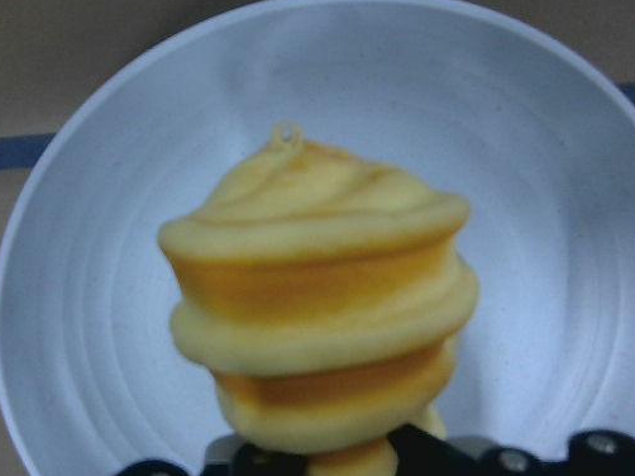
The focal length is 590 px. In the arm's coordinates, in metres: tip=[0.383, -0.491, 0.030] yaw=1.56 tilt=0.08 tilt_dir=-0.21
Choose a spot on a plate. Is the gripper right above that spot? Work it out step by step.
Plate: at (437, 86)
Spot straight below the gripper: (307, 352)
Gap right in the picture ≈ 0.036 m
Gap up in the picture ≈ 0.084 m
Picture right, in the arm's axes = (cos(yaw), sin(yaw)) = (cos(1.56), sin(1.56)) = (0.011, 1.000)
Picture up, in the arm's axes = (-sin(yaw), cos(yaw)) = (-1.000, 0.011)
Move = gap right × picture right + gap up × picture up = 0.036 × (0.011, 1.000) + 0.084 × (-1.000, 0.011) = (-0.084, 0.037) m
Target = tip + move = (0.383, -0.491) + (-0.084, 0.037) = (0.299, -0.454) m
Distance to move = √((-0.084)² + 0.037²) = 0.092 m
Lined up (within 0.02 m)? 0.092 ≥ 0.02, so no
